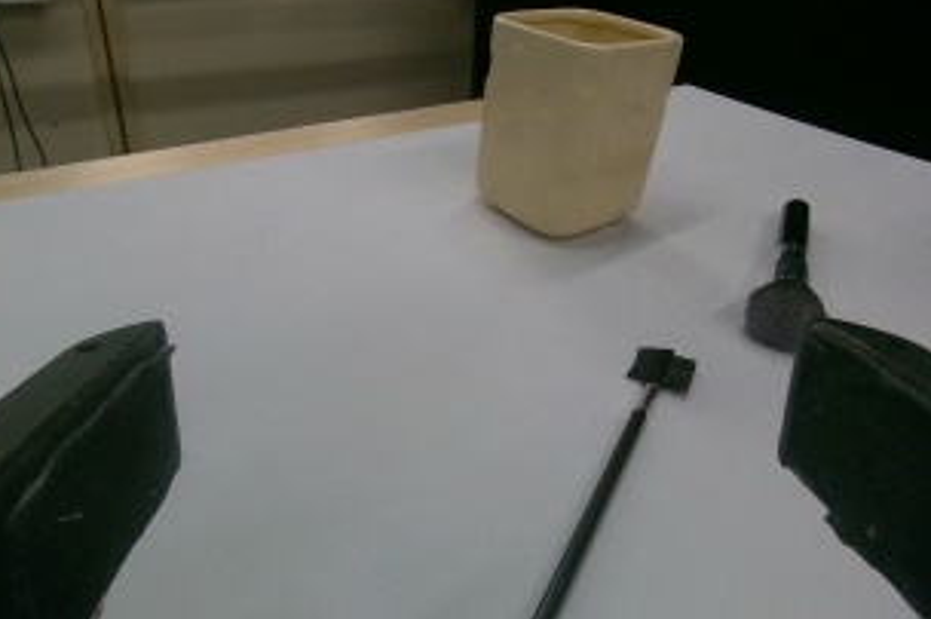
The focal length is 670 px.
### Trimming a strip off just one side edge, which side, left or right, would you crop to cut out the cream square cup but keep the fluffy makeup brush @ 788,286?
left

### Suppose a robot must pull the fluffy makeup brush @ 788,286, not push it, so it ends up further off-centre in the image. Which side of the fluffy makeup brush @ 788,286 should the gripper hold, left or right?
right

